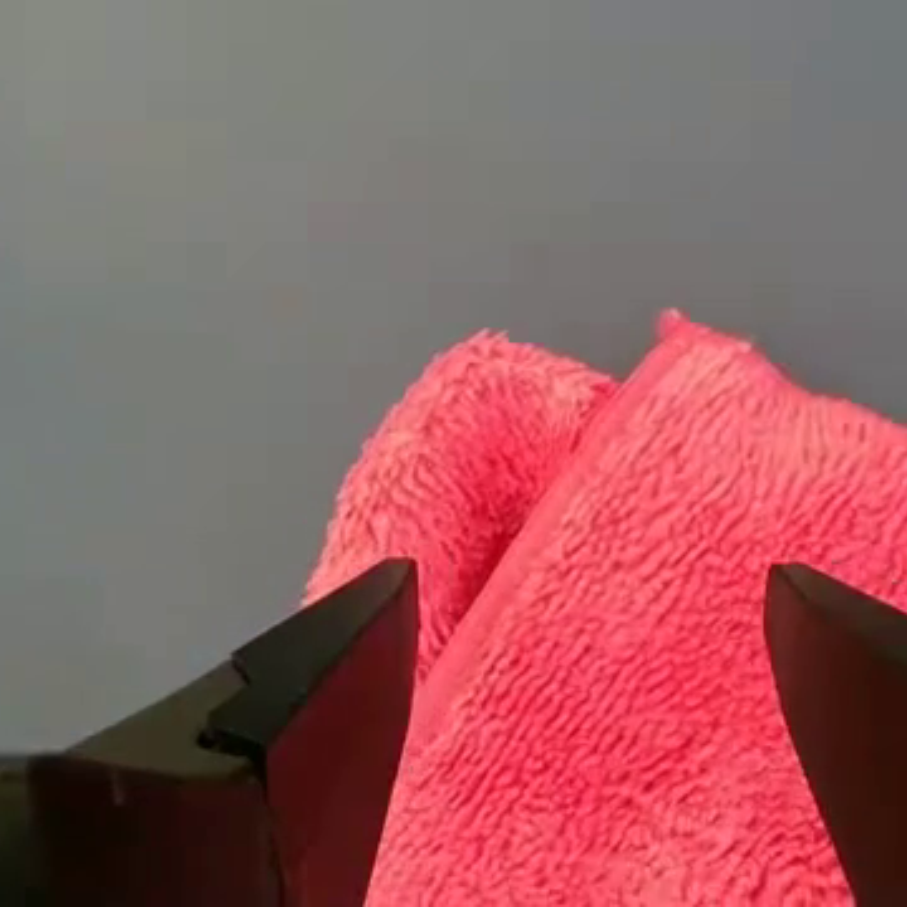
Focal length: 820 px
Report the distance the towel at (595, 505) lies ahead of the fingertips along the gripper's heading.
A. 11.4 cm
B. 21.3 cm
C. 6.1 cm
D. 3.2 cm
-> D
